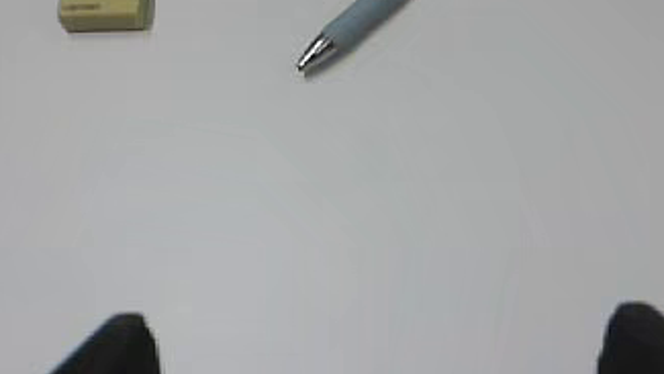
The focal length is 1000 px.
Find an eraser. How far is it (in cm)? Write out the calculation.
Position in the image: (99, 1)
Endpoints: (59, 3), (151, 0)
Size in the image = √((151 − 59)² + (3 − 0)²) = 92 px
Real size ≈ 3.4 cm
Distance = focal length × real size ÷ size in the image = 1000 × 3.4 ÷ 92 = 37.0 cm
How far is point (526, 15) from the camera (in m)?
0.39
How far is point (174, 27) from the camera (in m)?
0.39
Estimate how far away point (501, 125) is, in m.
0.36
